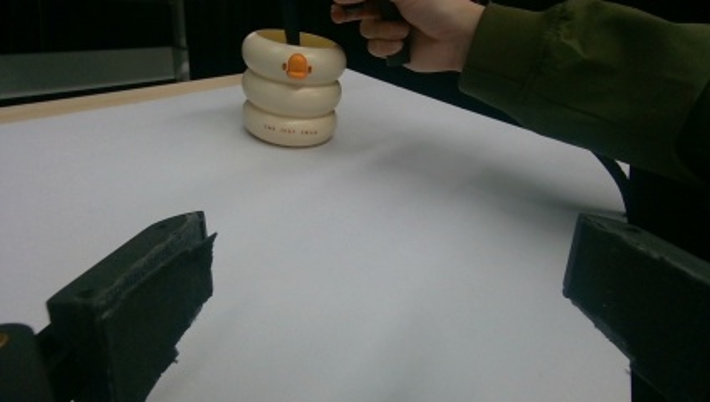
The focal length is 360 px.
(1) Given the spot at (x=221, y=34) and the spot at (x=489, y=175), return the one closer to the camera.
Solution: The spot at (x=489, y=175) is closer.
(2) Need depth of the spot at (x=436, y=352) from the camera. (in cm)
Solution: 20.6 centimetres or so.
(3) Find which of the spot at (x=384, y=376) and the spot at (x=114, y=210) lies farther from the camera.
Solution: I'd go with the spot at (x=114, y=210).
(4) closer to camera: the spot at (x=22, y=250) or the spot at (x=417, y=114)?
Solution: The spot at (x=22, y=250) is the nearer one.
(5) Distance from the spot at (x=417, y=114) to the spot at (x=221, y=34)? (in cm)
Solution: That's roughly 215.1 centimetres.
